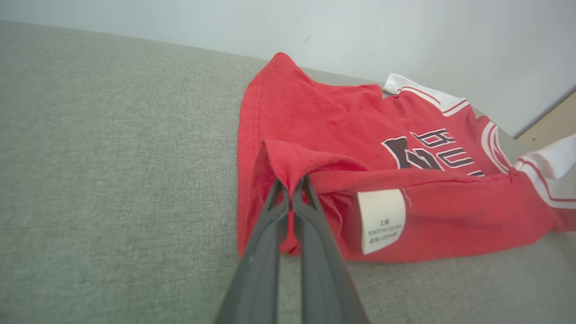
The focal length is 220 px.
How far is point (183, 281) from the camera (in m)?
0.11
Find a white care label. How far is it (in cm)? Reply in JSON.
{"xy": [382, 220], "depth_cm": 12.0}
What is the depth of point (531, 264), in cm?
20.9
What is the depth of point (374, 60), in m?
0.56
